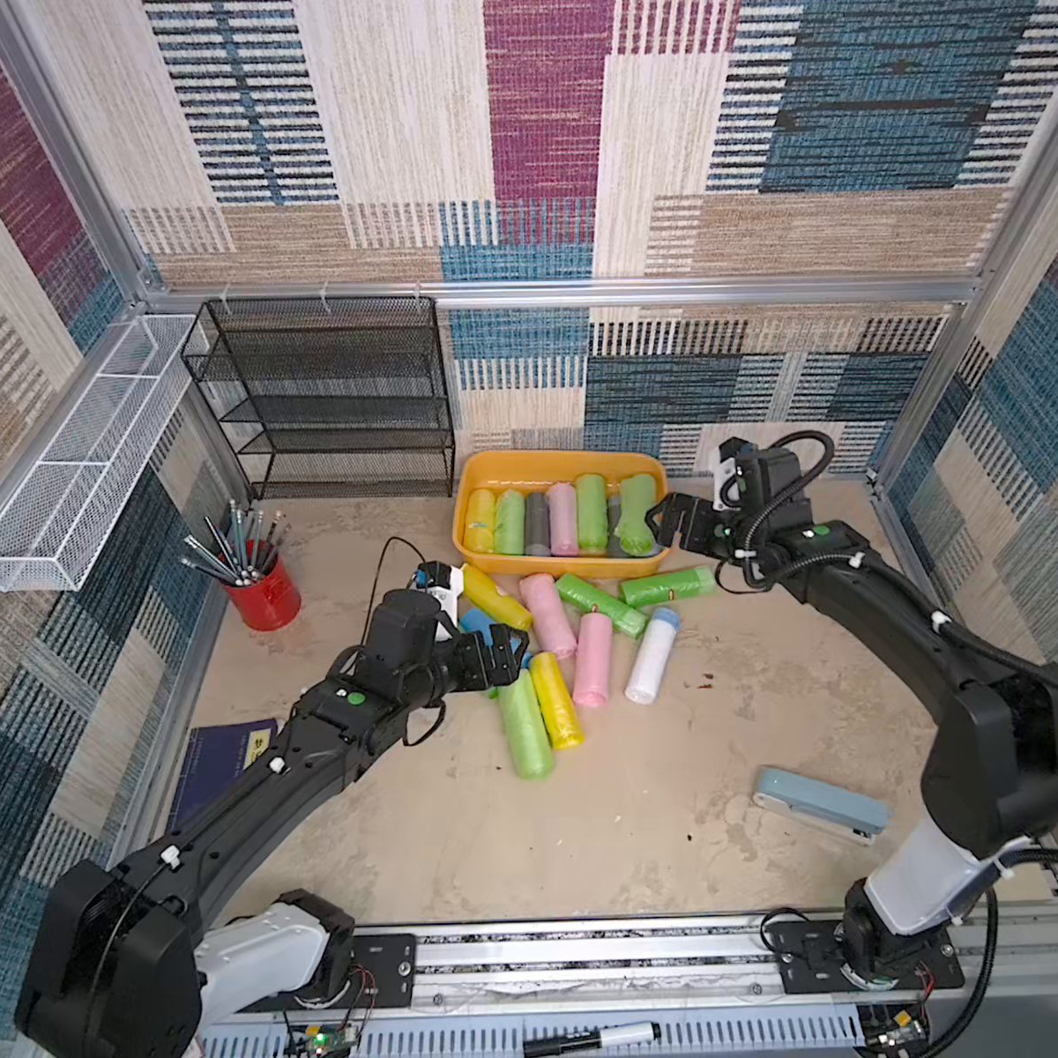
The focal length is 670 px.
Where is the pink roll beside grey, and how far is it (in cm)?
(562, 495), 116.2 cm
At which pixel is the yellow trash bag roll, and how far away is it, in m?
(480, 514), 1.130 m
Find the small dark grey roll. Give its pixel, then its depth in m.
(537, 505), 1.144 m
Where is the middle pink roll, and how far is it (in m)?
(594, 630), 0.994 m
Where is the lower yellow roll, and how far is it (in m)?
(565, 727), 0.890 m
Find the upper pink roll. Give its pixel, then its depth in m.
(555, 634), 0.997 m
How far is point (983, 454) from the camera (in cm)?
99.3
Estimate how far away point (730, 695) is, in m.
0.963
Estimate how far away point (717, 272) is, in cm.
96.0
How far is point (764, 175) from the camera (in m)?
0.851
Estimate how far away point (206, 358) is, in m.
0.931
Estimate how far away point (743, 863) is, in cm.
82.6
